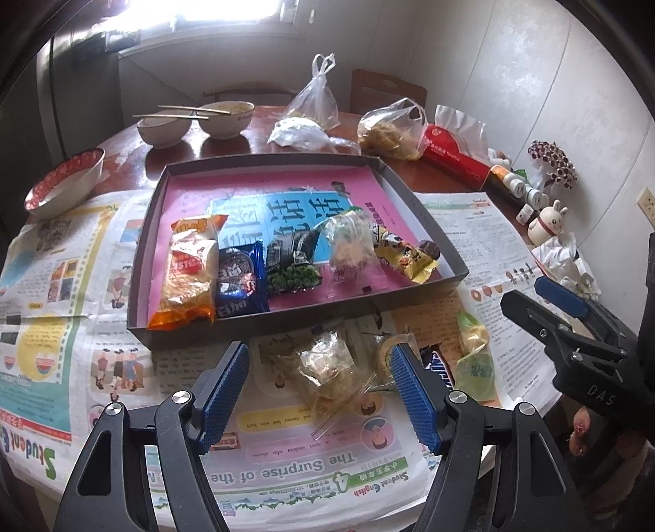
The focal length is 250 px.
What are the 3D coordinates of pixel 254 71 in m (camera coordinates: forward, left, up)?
(0.871, 0.331, 1.008)

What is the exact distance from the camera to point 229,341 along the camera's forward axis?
0.183 metres

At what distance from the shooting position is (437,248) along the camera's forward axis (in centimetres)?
24.5

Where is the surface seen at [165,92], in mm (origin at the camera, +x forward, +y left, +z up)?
(779, 758, 907)

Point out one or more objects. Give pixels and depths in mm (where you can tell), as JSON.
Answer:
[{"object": "clear packet", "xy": [328, 368]}, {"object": "orange noodle packet", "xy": [188, 270], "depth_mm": 148}, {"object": "shallow grey tray", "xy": [422, 223], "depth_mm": 287}, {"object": "green pea packet", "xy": [293, 266], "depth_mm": 190}, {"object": "blue cookie packet", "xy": [240, 282], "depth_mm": 180}, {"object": "yellow packet", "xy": [403, 254], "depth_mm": 221}]

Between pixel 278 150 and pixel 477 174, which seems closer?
pixel 278 150

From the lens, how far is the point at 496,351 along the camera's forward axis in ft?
0.735

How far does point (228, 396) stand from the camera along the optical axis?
86 mm

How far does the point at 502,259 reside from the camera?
33.2 cm

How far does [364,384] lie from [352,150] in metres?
0.334

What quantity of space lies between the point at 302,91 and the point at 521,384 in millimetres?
609

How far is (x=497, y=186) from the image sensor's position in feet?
1.566

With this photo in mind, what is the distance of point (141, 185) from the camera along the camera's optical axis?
0.931 ft

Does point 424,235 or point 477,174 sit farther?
point 477,174

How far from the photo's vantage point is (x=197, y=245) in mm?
161

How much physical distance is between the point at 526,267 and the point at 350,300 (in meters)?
0.365

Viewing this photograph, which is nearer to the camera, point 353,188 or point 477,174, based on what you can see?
point 353,188

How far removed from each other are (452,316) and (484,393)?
0.090 m
